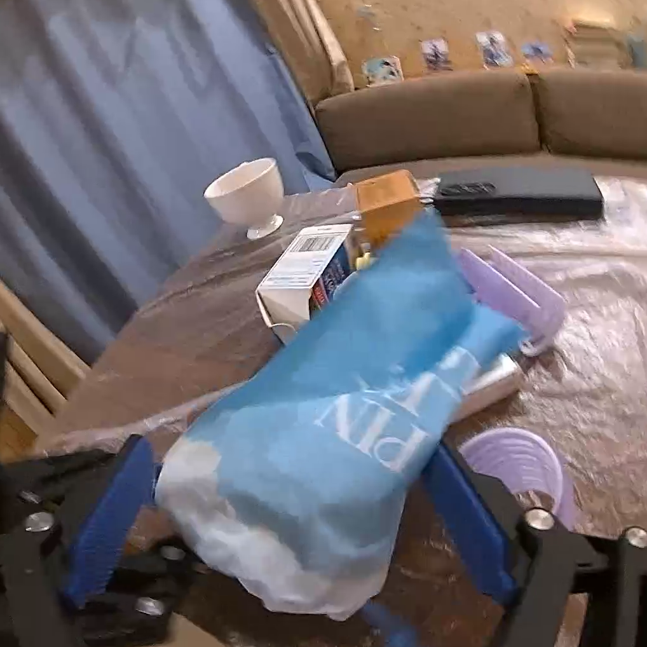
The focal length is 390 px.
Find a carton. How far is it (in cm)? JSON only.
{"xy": [303, 283], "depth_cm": 25.2}
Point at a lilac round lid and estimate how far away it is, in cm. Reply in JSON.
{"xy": [525, 473], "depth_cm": 14.4}
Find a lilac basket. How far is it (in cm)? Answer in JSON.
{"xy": [519, 302], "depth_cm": 18.5}
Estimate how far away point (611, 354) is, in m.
0.165
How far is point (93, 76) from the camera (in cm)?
78.2
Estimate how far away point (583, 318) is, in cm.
18.9
